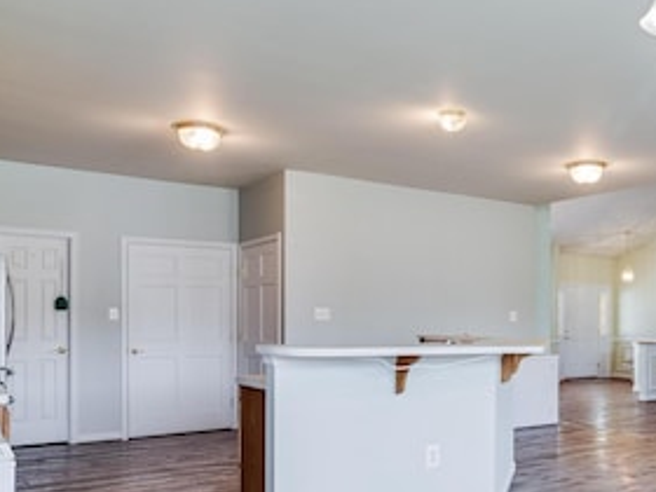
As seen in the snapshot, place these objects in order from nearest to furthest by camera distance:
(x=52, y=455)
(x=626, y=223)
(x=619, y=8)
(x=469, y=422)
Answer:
(x=619, y=8) < (x=469, y=422) < (x=52, y=455) < (x=626, y=223)

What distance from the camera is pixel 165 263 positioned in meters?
7.24

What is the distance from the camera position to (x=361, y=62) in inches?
153

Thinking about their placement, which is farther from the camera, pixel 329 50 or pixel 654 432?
pixel 654 432

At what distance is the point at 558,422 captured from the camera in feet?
23.2

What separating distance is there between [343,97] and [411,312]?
301 cm

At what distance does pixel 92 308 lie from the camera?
6945mm

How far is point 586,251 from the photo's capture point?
524 inches

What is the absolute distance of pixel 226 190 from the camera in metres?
7.54

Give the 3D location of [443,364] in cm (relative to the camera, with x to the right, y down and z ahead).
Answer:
(60, 61, 345)

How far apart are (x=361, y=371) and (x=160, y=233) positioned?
4.37 metres

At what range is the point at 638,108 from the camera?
13.9 feet

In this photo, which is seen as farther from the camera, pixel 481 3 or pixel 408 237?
pixel 408 237

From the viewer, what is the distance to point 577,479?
14.7 feet

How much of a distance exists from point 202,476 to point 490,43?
357 cm

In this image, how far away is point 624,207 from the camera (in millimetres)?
10569

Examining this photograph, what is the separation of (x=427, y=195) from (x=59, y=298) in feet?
11.5

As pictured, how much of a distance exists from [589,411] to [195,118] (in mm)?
5837

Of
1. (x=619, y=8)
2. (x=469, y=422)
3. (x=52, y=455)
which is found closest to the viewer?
(x=619, y=8)

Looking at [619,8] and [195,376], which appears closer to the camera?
[619,8]

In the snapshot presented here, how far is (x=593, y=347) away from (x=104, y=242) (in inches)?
384

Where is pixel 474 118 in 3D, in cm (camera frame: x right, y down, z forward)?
(100, -85, 466)

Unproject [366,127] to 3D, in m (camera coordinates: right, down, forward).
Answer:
(0.31, -0.81, 5.04)
